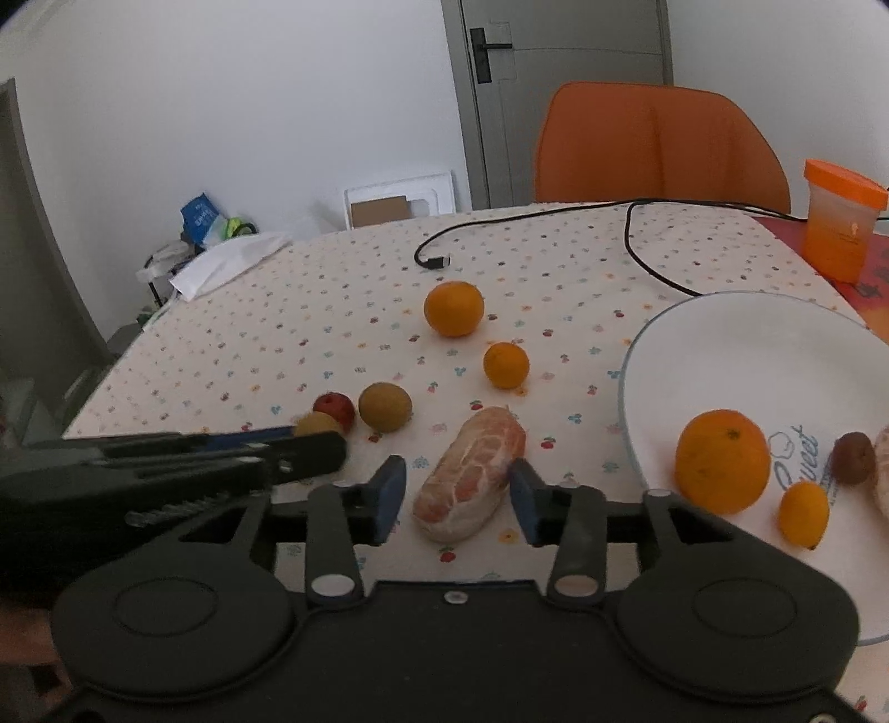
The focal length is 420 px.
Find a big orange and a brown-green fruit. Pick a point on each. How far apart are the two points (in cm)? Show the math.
Big orange: pixel (455, 305), depth ≈ 25.6 cm
Brown-green fruit: pixel (384, 405), depth ≈ 20.5 cm
Gap across the image ≈ 6.7 cm
Depth gap = 25.6 - 20.5 = 5.1 cm
Total distance = √(gap across the image² + depth gap²) = √(6.7² + 5.1²) = 8.4 cm
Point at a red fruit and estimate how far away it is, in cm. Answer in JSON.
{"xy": [338, 405], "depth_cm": 21.0}
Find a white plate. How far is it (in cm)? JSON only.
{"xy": [788, 362], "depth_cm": 18.5}
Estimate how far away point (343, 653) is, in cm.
4.2
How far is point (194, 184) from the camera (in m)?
1.554
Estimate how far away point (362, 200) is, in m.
1.601
